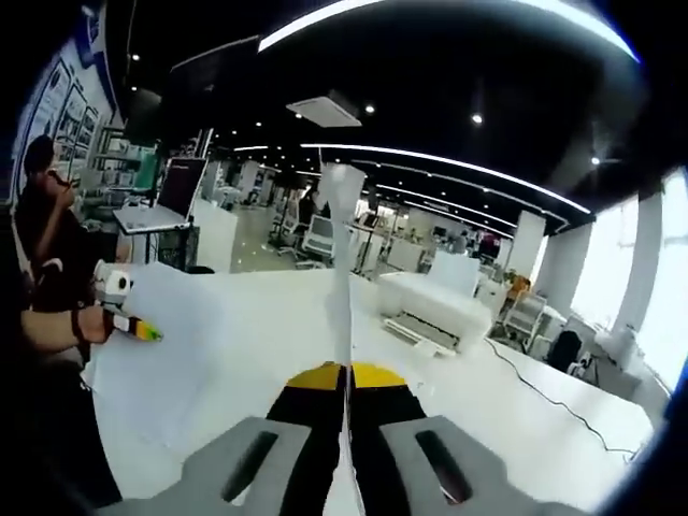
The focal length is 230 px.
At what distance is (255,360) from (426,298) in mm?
552

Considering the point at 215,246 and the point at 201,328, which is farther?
the point at 215,246

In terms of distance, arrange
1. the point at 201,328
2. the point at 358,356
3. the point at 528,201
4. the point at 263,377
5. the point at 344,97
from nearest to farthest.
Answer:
the point at 263,377
the point at 201,328
the point at 358,356
the point at 344,97
the point at 528,201

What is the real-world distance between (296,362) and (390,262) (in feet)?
16.52

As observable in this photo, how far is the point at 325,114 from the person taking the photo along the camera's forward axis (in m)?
2.90

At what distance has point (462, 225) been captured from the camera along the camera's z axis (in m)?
4.71

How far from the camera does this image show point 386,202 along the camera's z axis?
16.507 ft

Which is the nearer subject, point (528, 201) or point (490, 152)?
point (490, 152)

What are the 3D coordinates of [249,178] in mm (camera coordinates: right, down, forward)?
(-2186, -1897, 4676)

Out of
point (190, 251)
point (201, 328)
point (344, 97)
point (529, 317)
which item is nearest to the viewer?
point (201, 328)

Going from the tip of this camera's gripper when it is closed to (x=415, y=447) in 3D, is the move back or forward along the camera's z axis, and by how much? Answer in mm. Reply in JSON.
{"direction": "back", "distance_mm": 83}

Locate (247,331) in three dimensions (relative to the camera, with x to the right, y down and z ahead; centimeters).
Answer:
(-22.8, 16.6, 48.1)

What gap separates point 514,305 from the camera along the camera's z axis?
2.30 m

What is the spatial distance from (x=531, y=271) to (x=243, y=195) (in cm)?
702.3

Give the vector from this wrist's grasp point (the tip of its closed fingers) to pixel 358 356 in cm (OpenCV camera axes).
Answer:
(2.3, 17.9, 39.6)

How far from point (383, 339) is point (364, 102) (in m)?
3.38

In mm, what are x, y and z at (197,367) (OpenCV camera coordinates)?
(-259, 187, 305)

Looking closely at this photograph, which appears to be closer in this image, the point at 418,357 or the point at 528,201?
the point at 418,357

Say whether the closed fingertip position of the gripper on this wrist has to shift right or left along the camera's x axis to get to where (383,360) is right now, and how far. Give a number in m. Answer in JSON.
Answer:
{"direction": "right", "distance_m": 0.087}

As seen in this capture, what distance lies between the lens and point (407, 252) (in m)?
5.12

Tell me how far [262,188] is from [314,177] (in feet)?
4.26

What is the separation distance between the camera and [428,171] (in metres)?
4.60

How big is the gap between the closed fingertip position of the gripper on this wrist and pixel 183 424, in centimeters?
30.8

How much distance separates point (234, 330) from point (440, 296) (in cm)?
64.2

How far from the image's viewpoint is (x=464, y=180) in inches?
170.78

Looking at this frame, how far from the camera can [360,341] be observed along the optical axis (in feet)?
1.95

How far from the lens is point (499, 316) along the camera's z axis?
8.426ft
